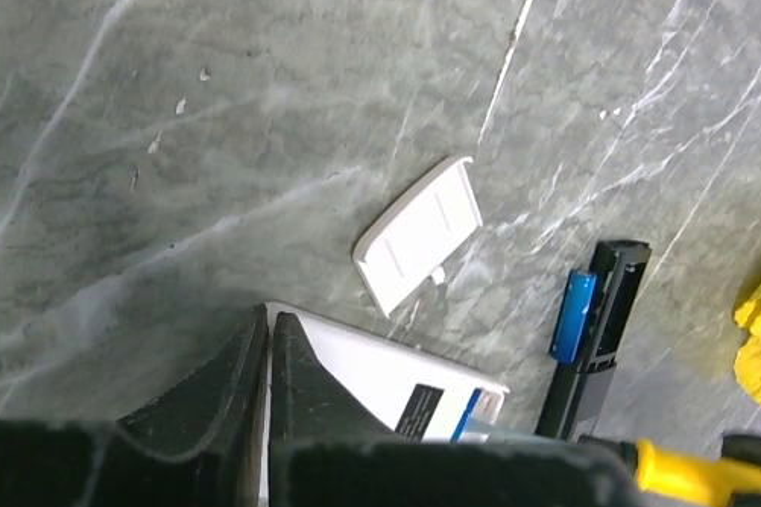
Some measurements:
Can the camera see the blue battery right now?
Yes
